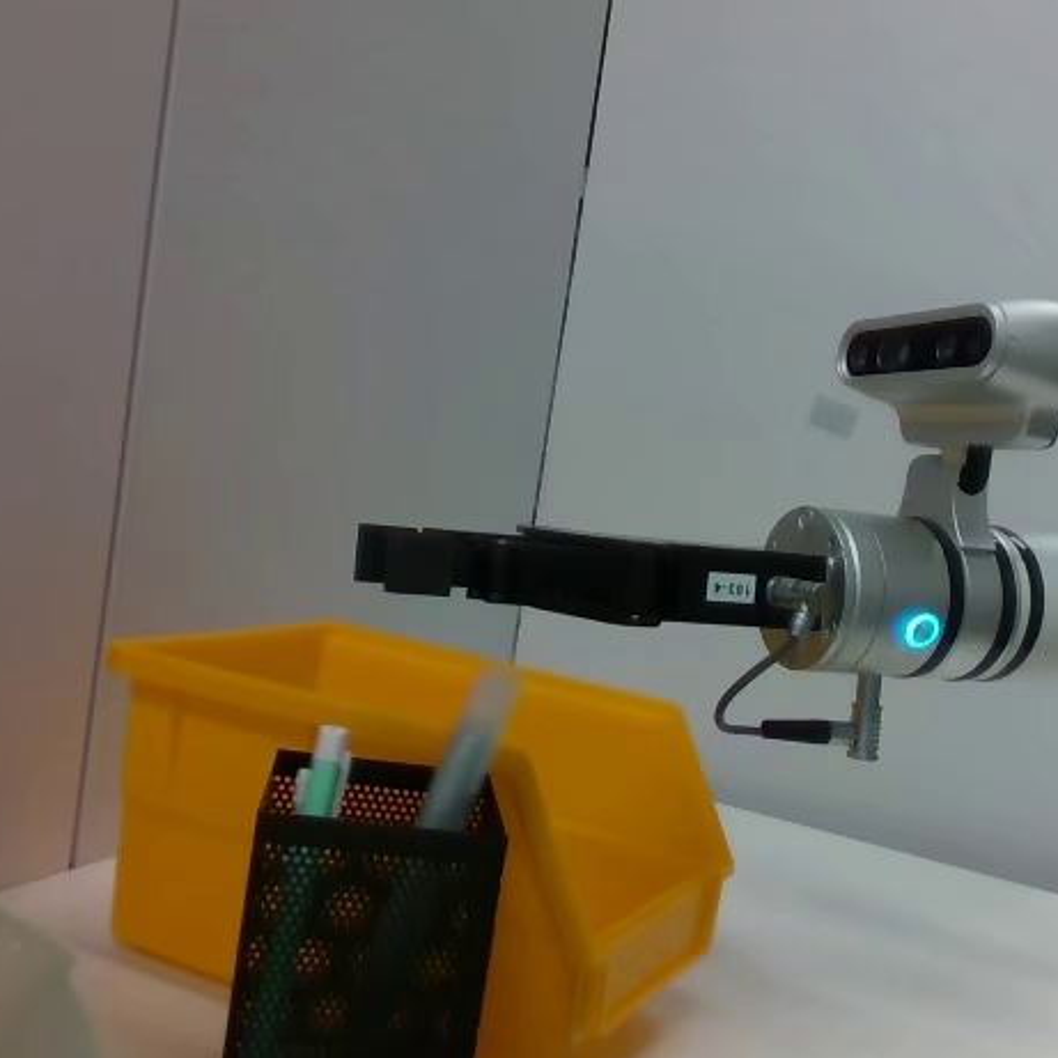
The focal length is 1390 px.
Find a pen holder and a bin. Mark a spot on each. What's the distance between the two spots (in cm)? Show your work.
Pen holder: pixel (368, 907), depth ≈ 40.0 cm
Bin: pixel (618, 866), depth ≈ 58.3 cm
Difference across the image ≈ 7.8 cm
Depth difference = 58.3 - 40.0 = 18.3 cm
Distance = sqrt(difference across the image^2 + depth difference^2) = sqrt(7.8^2 + 18.3^2) = 19.9 cm
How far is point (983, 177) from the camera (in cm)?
87.8
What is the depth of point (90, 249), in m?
0.572
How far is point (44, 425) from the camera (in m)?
0.565
